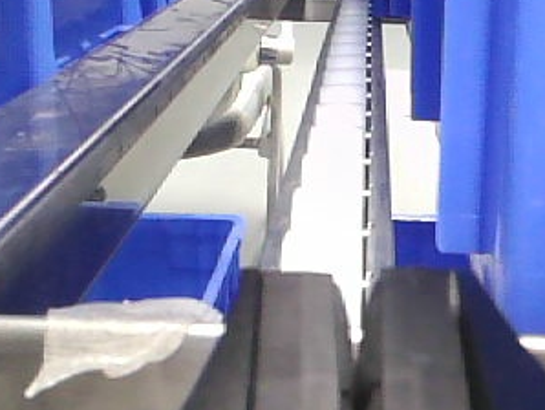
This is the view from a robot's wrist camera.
Is the surface at (214, 26) further back in the scene than the surface at (324, 337)?
[A] No
[B] Yes
=> B
Is it the surface at (63, 185) or the surface at (538, 376) that's farther from the camera?
[A] the surface at (538, 376)
[B] the surface at (63, 185)
=> B
Measure how far the surface at (214, 26) and the surface at (324, 337) are from each other.
[A] 48.0 centimetres
[B] 212.3 centimetres
[C] 101.0 centimetres
[D] 22.8 centimetres
=> A
is the surface at (534, 401) behind the surface at (59, 163) depth-wise
[A] Yes
[B] No
=> B
how far away is the surface at (324, 88) from the camera in this shot
[A] 48.1 centimetres
[B] 101.4 centimetres
=> A
In the actual world, the surface at (324, 88) is how far from the surface at (59, 163)?
[A] 21.5 centimetres
[B] 31.9 centimetres
=> A
